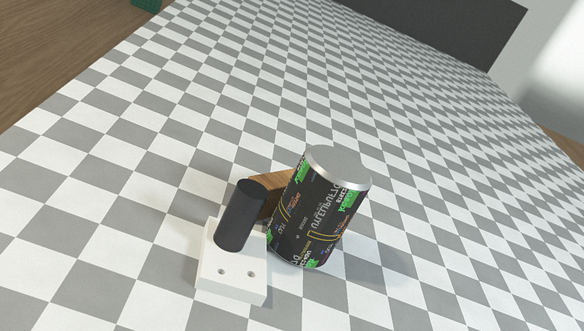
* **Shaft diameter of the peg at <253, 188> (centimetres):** 3.1cm
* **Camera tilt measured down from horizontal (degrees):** 26 deg
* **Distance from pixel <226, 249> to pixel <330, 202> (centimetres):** 10.6cm
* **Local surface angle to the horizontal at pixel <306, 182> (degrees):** 90 deg
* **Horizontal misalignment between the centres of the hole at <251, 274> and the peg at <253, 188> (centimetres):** 4.3cm
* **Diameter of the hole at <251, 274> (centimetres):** 0.8cm
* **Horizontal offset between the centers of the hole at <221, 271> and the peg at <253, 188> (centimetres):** 4.4cm
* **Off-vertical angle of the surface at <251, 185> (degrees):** 90 deg
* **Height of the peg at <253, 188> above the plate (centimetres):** 6.3cm
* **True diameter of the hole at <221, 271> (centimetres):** 0.7cm
